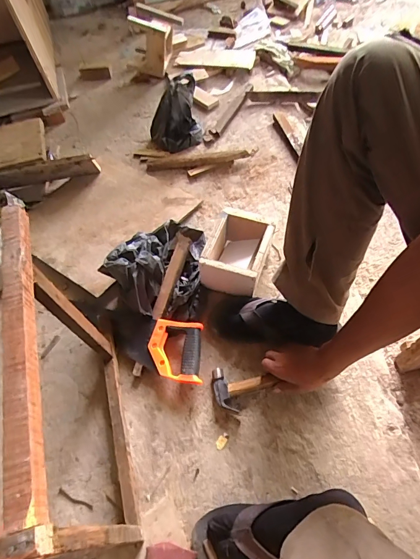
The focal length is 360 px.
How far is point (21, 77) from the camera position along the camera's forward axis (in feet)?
4.139

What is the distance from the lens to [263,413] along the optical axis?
667 millimetres

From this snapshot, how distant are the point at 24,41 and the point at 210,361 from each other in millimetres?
1289

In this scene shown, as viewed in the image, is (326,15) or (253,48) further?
(326,15)

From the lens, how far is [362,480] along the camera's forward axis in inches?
23.39

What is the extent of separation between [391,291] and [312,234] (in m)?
0.155

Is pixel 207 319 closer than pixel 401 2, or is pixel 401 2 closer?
pixel 207 319

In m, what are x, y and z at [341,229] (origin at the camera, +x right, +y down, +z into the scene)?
(0.192, -0.073, 0.524)

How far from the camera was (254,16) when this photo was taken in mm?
1479

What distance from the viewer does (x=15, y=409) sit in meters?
0.354

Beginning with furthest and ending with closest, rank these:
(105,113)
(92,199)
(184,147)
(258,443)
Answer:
(105,113) > (184,147) > (92,199) > (258,443)

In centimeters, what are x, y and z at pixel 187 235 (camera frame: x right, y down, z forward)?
(-5.3, -10.5, 86.8)

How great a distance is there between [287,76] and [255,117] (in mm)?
263

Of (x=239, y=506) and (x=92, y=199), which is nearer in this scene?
(x=239, y=506)

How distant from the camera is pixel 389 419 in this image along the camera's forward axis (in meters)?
0.646

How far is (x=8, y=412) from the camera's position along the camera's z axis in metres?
0.351

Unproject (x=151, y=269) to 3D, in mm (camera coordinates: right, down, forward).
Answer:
(-121, -20, 746)

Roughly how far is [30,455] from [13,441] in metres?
0.022

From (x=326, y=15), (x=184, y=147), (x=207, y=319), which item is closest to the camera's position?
(x=207, y=319)

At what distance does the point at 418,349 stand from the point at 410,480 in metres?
0.221

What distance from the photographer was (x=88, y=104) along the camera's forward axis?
1290mm

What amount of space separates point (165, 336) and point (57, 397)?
0.244 m

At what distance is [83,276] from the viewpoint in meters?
0.845
